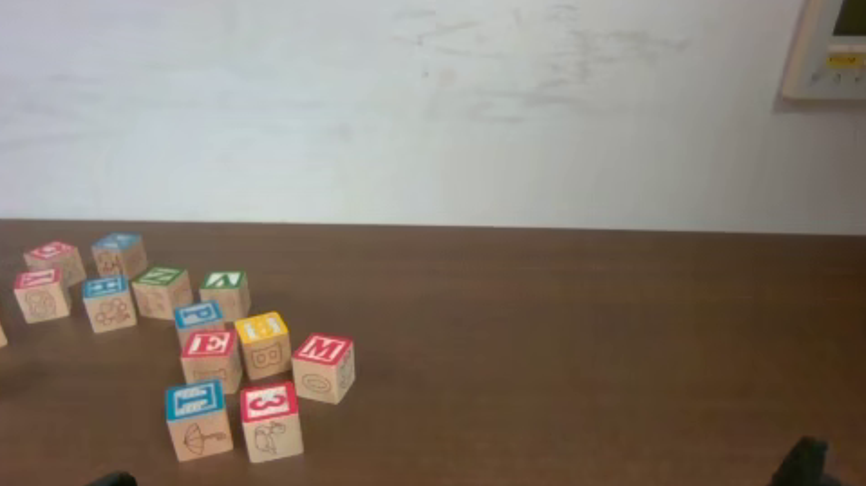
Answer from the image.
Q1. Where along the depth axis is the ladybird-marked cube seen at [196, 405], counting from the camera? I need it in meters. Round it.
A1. 0.33 metres

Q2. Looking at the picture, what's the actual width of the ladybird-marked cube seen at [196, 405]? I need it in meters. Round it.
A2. 0.03 metres

